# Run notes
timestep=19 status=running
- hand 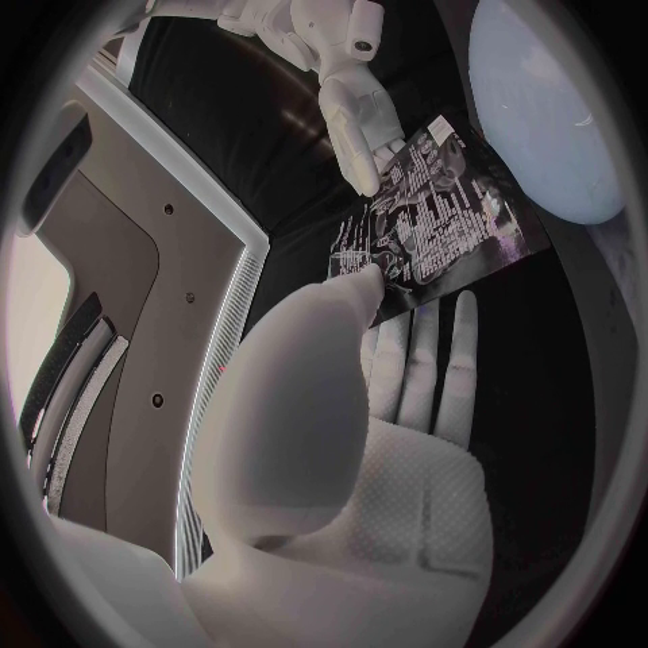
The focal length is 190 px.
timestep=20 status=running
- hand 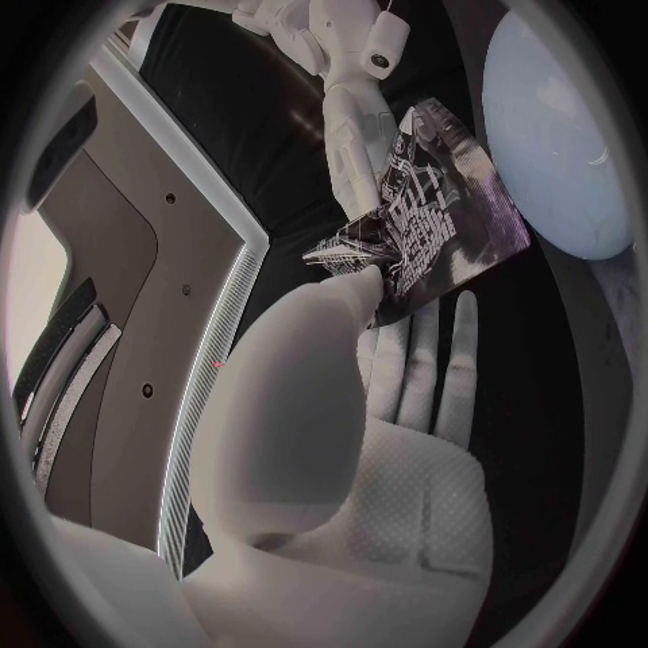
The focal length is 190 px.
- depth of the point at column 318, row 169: 101.7 cm
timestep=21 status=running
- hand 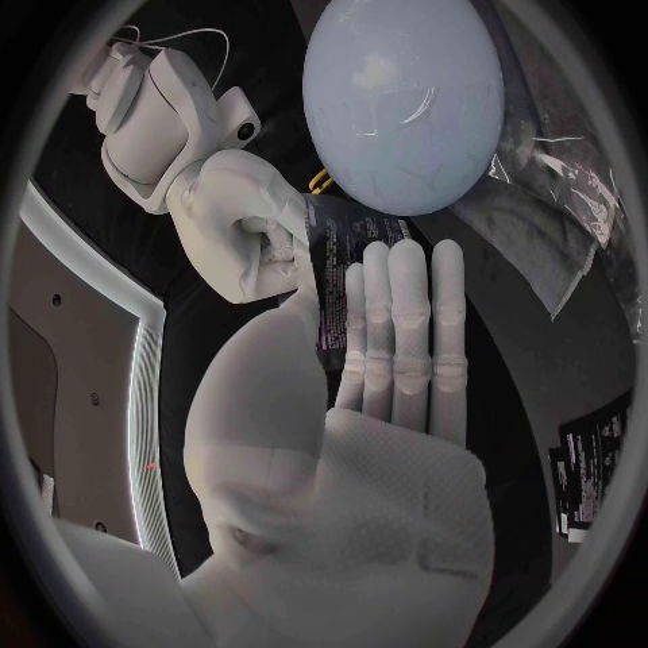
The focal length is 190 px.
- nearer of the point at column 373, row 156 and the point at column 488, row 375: the point at column 373, row 156
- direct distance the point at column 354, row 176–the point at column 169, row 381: 137.6 cm
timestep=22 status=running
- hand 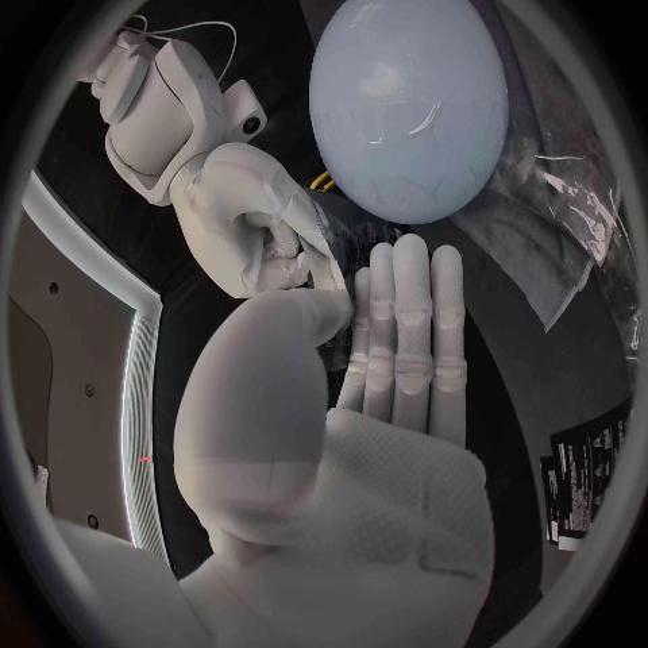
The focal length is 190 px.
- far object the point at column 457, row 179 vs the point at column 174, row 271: the point at column 174, row 271
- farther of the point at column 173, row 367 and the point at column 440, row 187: the point at column 173, row 367
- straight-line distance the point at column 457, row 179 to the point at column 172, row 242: 146.0 cm
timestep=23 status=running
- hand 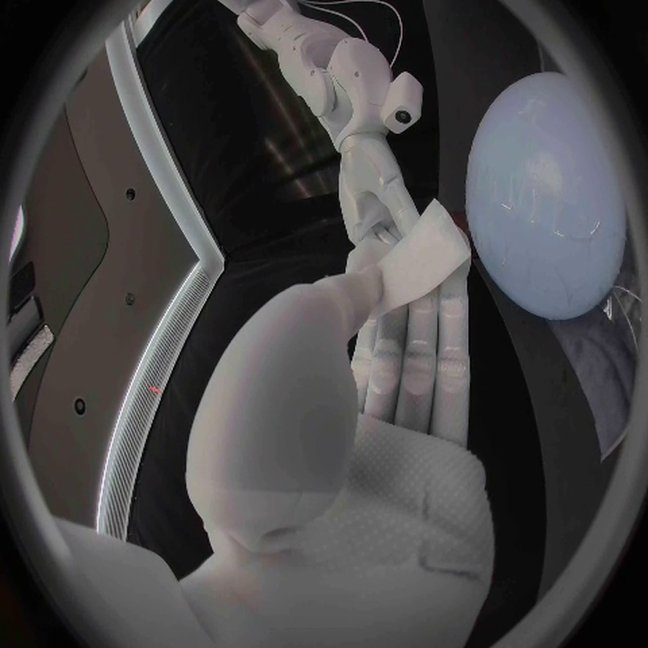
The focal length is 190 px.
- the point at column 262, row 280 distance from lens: 111.2 cm
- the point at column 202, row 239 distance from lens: 120.9 cm
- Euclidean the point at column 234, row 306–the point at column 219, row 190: 74.0 cm
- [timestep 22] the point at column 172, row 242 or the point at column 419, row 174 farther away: the point at column 172, row 242
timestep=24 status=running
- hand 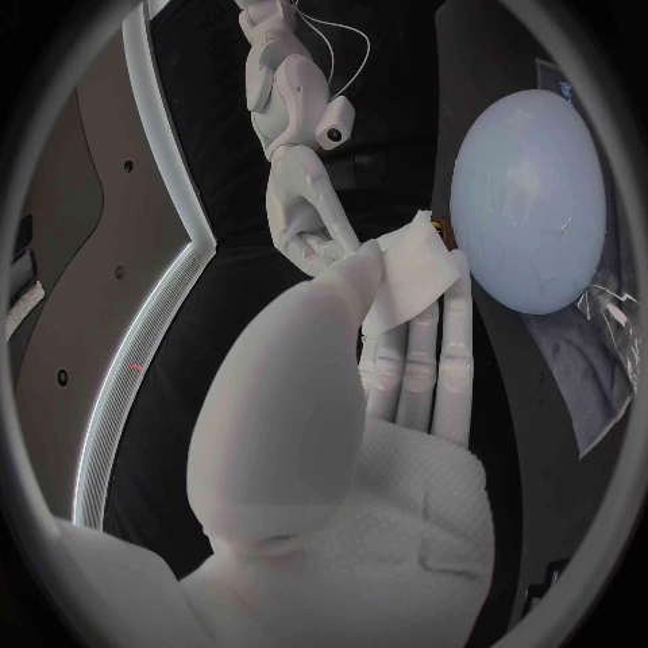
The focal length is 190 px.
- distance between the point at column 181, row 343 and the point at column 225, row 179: 95.7 cm
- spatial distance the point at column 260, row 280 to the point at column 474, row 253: 102.9 cm
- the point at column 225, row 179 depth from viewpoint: 105.0 cm
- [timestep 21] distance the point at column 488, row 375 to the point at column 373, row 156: 32.0 cm
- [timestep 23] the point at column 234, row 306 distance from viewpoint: 107.3 cm
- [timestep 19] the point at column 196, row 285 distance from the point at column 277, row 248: 68.0 cm
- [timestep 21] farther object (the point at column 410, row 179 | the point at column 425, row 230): the point at column 425, row 230
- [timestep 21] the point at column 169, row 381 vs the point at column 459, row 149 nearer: the point at column 459, row 149
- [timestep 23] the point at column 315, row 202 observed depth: 104.6 cm
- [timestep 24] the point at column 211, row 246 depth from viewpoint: 130.8 cm
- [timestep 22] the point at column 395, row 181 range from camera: 10.3 cm
